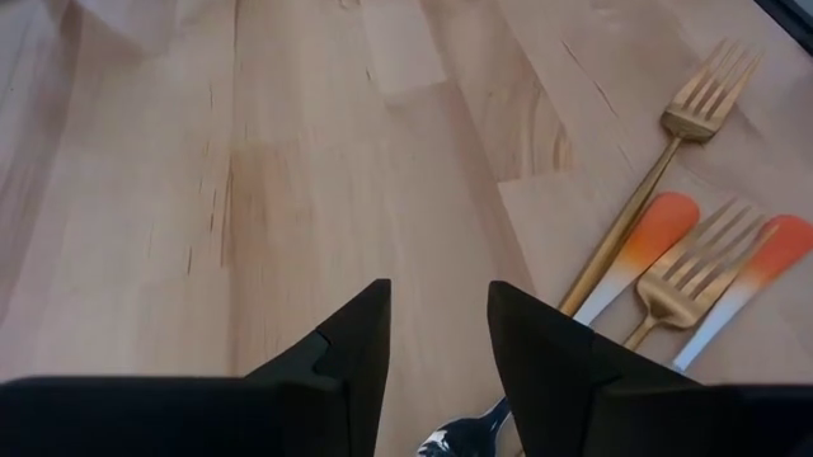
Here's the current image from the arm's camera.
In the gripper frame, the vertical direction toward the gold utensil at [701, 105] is up.
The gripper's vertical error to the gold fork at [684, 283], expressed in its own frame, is 26 mm down.
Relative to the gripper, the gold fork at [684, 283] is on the right.
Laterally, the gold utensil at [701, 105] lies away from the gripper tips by 146 mm right.
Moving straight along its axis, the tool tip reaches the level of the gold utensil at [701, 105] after 132 mm.
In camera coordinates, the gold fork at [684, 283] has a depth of 176 mm.
